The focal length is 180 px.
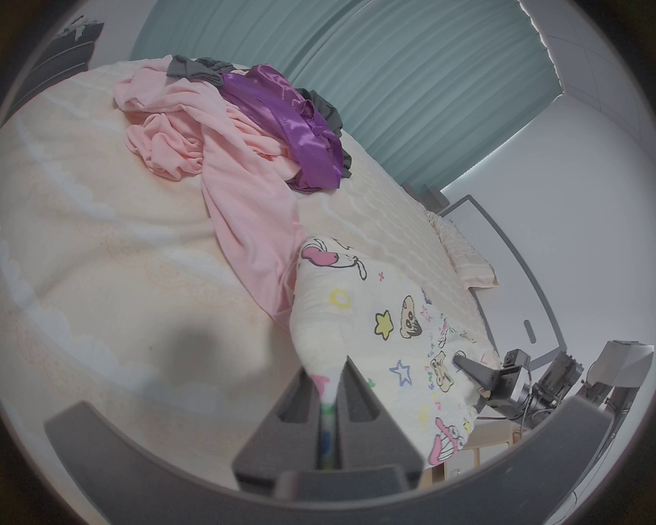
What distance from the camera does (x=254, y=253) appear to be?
0.12 meters

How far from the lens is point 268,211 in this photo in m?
0.14

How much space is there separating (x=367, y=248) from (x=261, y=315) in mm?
191

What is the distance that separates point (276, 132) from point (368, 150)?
1520mm

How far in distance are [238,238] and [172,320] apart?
6.7 cm

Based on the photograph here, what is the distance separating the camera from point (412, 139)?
125.4 cm

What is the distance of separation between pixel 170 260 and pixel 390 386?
0.18 meters

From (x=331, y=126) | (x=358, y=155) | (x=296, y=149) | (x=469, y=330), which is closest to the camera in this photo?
(x=296, y=149)

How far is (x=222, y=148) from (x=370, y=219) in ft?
0.91

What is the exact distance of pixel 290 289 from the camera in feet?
0.41

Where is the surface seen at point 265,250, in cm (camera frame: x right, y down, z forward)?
(-4.6, -0.9, 12.6)

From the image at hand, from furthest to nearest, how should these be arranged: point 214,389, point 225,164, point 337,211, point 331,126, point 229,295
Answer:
point 331,126 → point 337,211 → point 225,164 → point 229,295 → point 214,389

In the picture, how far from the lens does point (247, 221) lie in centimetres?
12.4

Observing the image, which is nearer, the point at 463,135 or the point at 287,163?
the point at 287,163

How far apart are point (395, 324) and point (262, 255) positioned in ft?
0.38

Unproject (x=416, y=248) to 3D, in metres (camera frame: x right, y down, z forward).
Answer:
(0.254, -0.040, 0.474)

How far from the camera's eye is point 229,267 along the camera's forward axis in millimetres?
111

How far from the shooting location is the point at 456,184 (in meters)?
1.48

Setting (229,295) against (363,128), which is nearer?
(229,295)

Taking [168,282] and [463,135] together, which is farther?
[463,135]

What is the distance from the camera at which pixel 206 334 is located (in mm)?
81

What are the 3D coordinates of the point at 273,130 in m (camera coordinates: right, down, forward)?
(-0.056, -0.136, 0.152)

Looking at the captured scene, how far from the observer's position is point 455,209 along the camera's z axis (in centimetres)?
139.2
